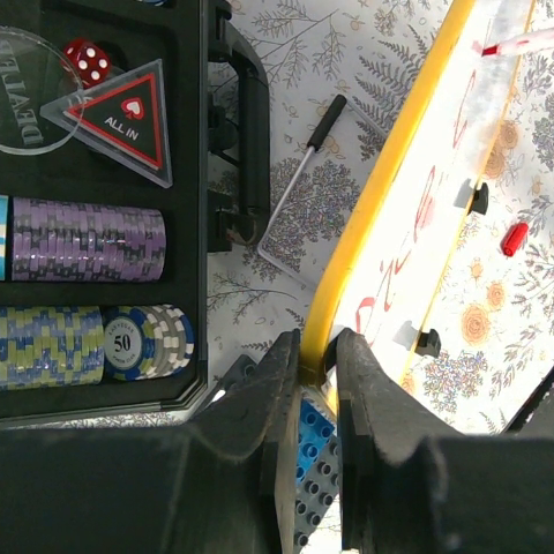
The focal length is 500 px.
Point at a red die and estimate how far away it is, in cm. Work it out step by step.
Location: (84, 58)
Edge pixels: (78, 38), (102, 81)
Span in the image = √((102 − 78)² + (81 − 38)²) = 49 px
True span ≈ 2.4 cm
Depth = focal length × true span / span in the image = 500 × 2.4 / 49 = 24.5 cm
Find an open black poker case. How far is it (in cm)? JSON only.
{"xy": [186, 139], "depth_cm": 28.4}
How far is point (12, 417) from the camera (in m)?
0.229
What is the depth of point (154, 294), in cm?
26.7
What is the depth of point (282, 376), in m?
0.101
